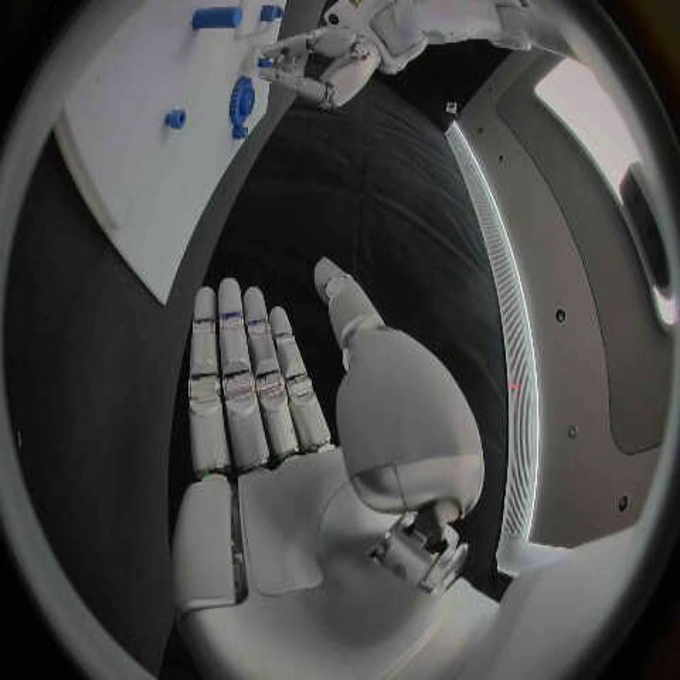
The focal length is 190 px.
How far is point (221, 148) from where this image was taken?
0.642ft

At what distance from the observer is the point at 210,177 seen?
0.20 m
